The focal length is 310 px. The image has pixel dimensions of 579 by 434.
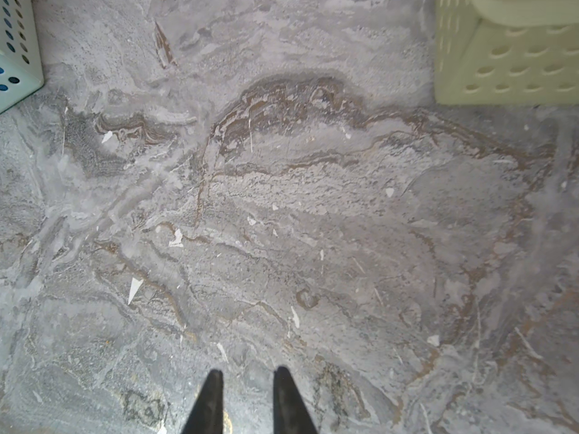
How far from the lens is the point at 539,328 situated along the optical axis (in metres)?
0.186

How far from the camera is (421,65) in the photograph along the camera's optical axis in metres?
0.225

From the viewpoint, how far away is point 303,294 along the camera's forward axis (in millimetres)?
206

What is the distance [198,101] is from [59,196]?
15.0cm

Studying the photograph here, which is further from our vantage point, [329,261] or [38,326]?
[38,326]

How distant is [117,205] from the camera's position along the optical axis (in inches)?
9.48

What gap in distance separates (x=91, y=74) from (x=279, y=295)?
26.7 centimetres

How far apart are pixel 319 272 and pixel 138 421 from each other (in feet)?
0.521

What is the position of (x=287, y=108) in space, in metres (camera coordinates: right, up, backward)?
(-0.003, 0.078, -0.234)

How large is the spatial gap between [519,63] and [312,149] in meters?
0.116

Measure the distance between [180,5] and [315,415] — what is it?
12.68 inches

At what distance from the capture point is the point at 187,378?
205 mm

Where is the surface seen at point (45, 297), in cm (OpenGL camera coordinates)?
(-20.6, -6.4, -23.4)

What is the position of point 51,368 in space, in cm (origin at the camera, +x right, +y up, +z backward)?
(-18.8, -11.3, -22.1)

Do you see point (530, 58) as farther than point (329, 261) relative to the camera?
No

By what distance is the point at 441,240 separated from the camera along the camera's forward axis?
201mm

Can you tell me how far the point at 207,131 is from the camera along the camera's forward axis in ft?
0.792

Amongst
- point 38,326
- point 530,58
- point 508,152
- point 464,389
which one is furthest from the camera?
point 38,326

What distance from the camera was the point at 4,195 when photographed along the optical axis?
0.861ft

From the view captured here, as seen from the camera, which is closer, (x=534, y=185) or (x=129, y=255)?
(x=534, y=185)

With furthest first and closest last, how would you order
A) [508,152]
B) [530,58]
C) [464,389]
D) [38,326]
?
[38,326] → [508,152] → [464,389] → [530,58]

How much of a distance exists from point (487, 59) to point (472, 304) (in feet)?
0.406

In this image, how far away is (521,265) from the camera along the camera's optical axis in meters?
0.193
